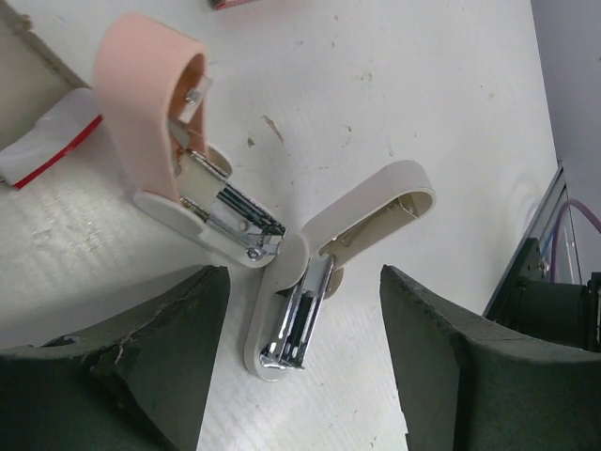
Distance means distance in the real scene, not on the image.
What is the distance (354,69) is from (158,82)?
17.4 cm

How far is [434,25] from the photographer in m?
0.289

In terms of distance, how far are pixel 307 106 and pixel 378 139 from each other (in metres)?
0.063

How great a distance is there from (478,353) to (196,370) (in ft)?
0.271

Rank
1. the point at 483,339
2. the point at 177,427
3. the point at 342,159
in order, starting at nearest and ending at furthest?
the point at 483,339, the point at 177,427, the point at 342,159

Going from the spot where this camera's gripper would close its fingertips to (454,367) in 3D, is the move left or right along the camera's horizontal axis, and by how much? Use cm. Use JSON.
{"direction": "right", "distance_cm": 3.1}

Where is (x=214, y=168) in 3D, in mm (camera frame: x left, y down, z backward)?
(31, -21, -130)

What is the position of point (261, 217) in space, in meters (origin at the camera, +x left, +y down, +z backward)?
(0.016, -0.005, -0.150)

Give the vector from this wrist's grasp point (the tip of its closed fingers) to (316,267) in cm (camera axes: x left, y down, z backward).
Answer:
(-0.7, -0.1, -1.7)

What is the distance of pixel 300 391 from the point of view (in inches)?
7.29

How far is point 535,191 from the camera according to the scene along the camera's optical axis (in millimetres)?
464

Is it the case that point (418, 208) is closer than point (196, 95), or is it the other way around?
point (196, 95)

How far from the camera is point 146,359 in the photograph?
7.8 centimetres

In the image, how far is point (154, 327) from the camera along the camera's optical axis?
0.277 feet

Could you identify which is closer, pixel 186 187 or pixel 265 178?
pixel 186 187

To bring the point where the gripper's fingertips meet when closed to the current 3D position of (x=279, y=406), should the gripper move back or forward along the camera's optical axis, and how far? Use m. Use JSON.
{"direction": "forward", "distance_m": 0.026}

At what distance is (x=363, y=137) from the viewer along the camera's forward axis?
0.736ft

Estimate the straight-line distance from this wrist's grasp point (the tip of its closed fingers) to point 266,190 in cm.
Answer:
4.6

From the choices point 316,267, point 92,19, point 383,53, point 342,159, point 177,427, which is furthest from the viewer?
point 383,53

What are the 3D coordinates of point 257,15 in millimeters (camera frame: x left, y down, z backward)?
(20, -100, -171)

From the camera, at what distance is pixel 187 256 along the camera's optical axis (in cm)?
14.6

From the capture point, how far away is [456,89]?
31.3 cm

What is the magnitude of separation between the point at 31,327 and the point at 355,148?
175mm

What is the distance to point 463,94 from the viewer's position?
0.322 meters

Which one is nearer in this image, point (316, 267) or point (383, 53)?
point (316, 267)

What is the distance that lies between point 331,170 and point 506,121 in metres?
0.296

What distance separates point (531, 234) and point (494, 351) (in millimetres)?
459
